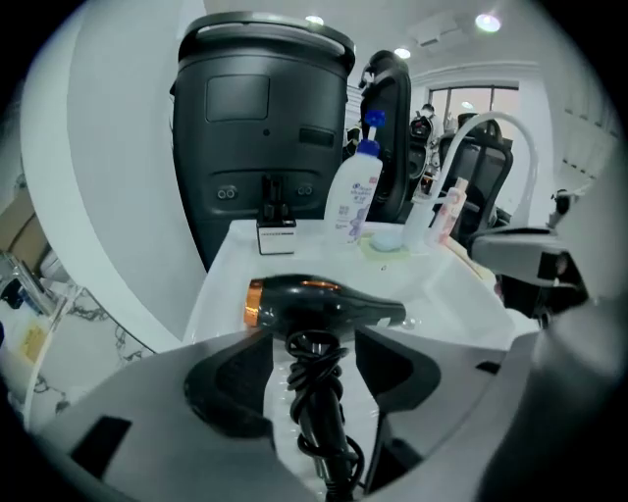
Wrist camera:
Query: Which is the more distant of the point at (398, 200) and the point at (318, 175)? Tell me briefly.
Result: The point at (398, 200) lies farther out.
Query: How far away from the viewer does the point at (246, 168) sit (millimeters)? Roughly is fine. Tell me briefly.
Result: The depth is 354 mm.
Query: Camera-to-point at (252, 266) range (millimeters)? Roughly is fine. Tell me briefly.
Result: Roughly 242 mm from the viewpoint.
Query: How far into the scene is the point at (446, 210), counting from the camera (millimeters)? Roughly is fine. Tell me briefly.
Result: Estimated at 333 mm.
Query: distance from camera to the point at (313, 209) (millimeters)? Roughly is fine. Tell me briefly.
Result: Somewhere near 499 mm.
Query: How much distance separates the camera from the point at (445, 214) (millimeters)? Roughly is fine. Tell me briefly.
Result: 339 mm, roughly.
